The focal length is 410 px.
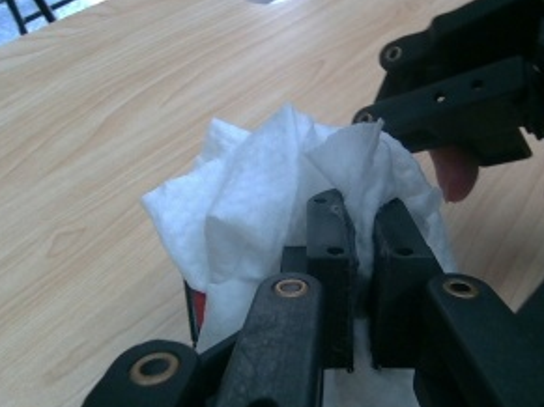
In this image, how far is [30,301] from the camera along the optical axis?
203mm

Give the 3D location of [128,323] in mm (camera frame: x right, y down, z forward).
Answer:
(-65, 55, 192)

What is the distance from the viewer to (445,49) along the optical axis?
0.112m

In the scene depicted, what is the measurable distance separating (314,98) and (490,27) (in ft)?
0.561

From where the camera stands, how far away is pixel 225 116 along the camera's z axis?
266 millimetres

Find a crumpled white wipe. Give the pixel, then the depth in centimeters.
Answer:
[245, 198], 8.8 centimeters

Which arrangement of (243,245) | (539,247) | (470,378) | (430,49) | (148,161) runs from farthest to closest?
(148,161), (539,247), (430,49), (243,245), (470,378)

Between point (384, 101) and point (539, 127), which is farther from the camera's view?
point (384, 101)

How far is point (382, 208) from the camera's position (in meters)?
0.082

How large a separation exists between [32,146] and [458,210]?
255 mm

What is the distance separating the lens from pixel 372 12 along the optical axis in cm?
32.5

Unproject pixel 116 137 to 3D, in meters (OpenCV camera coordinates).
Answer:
(-0.095, -0.041, 0.262)

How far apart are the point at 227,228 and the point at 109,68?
260mm

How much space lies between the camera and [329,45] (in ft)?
0.992

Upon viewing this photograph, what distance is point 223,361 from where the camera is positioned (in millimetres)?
67

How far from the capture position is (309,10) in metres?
0.331

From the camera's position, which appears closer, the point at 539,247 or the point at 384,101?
the point at 384,101

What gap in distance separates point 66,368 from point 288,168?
153 mm
